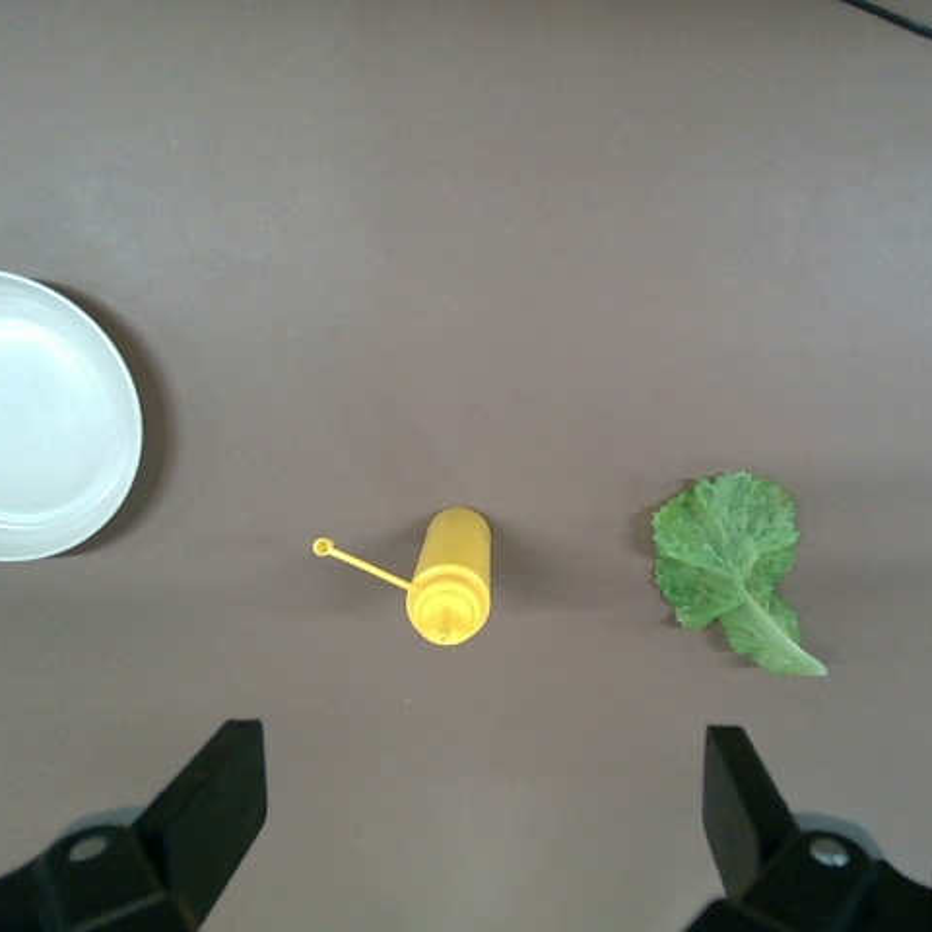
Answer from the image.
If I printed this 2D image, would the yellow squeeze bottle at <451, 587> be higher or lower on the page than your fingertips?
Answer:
higher
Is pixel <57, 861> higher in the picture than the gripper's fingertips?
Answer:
no
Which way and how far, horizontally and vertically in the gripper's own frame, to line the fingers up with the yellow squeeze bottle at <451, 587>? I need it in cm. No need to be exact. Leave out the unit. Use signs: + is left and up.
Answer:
[4, -3]
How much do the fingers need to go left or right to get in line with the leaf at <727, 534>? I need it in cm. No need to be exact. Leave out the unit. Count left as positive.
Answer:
-15
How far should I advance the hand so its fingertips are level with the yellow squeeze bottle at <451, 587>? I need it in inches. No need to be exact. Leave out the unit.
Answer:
10
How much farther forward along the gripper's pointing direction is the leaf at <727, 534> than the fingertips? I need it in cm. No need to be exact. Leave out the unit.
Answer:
38
